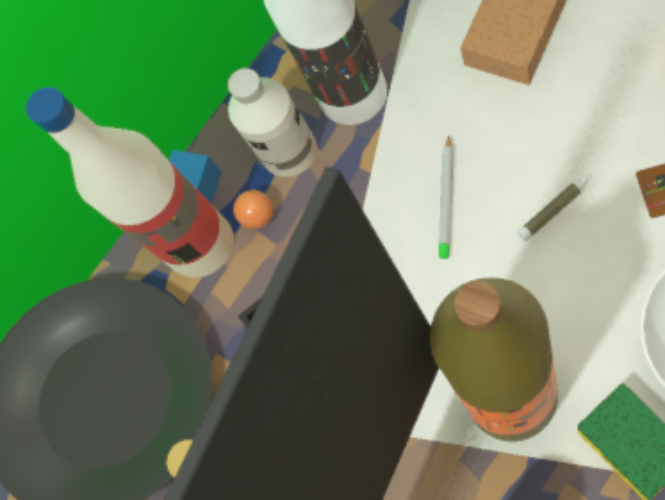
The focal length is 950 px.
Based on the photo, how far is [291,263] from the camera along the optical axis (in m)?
0.47

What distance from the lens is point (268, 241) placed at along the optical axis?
1.02m

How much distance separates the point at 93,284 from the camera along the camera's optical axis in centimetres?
102.6

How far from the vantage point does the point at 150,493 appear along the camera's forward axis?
36.66 inches

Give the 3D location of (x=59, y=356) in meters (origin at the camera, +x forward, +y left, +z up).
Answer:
(1.029, 0.279, -0.111)

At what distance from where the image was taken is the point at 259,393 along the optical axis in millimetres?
480

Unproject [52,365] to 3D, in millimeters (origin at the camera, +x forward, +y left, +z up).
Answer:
(1028, 286, -120)

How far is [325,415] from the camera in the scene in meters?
0.58

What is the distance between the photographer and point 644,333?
82.9 centimetres

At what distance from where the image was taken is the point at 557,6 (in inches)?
39.30

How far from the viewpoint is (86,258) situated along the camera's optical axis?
134.3 centimetres

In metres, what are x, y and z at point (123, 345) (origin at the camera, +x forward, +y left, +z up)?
(1.015, 0.212, -0.100)
